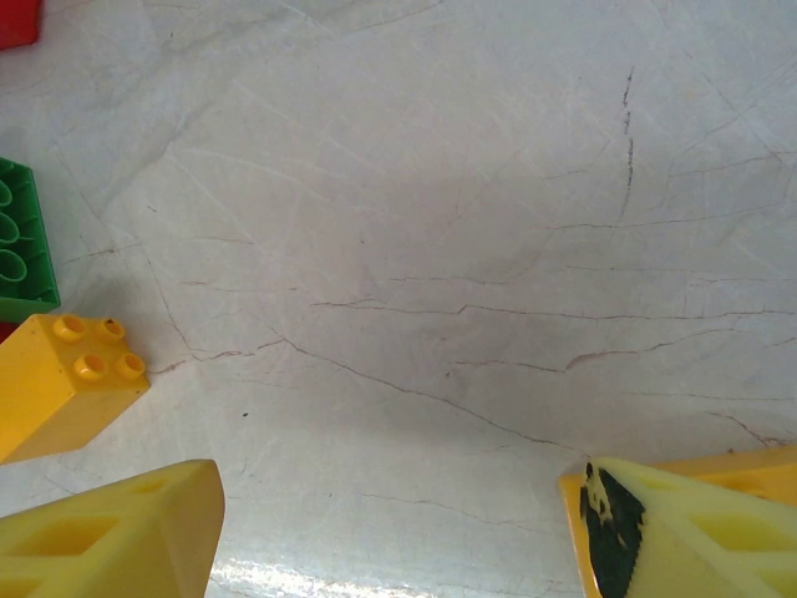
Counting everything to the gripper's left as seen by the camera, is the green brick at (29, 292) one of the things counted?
yes
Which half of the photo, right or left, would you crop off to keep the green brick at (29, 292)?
right
